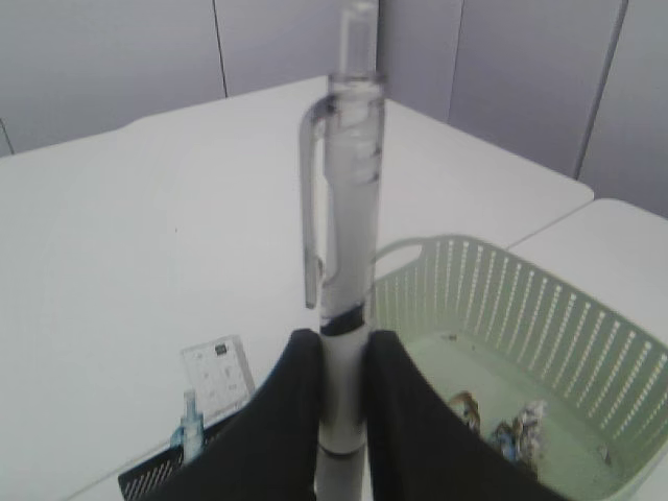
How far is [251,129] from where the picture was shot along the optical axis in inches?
33.09

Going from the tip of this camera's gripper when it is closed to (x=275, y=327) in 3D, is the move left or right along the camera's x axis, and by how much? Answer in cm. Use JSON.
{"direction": "left", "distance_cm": 5.7}

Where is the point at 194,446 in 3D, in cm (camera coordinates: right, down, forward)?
(-6.6, 10.1, 24.4)

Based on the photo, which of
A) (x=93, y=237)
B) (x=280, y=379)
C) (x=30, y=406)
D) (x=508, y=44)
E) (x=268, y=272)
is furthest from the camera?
(x=508, y=44)

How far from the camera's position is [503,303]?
42.1cm

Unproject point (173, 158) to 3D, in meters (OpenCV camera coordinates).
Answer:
(-0.236, -0.110, 0.753)

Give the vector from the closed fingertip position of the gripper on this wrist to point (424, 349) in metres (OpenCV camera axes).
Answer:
(0.075, 0.068, 0.323)

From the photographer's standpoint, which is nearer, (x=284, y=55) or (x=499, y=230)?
(x=499, y=230)

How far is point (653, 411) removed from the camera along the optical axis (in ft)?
1.07

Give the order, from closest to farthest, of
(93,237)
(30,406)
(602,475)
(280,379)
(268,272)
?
(280,379), (602,475), (30,406), (268,272), (93,237)

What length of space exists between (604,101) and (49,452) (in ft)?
2.73

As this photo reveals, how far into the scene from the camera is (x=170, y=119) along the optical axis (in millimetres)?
876

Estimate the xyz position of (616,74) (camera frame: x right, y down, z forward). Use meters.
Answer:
(0.417, -0.235, 0.768)

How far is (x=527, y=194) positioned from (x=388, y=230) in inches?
8.01

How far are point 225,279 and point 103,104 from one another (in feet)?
1.95

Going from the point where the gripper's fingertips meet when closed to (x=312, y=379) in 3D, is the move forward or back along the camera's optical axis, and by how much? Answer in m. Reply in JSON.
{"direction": "back", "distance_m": 0.026}

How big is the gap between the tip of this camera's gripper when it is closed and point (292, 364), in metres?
0.03

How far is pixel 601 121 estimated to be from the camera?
81.0 centimetres

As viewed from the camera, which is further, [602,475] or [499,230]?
[499,230]

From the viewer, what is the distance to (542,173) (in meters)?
0.71

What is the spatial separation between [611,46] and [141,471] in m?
0.82

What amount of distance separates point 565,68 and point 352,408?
88.3cm

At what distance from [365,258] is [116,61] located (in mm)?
965

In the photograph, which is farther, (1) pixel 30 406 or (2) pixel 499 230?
(2) pixel 499 230

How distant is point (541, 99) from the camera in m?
0.91

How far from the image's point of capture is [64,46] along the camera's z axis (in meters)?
0.87

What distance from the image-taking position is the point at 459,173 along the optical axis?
71.4cm
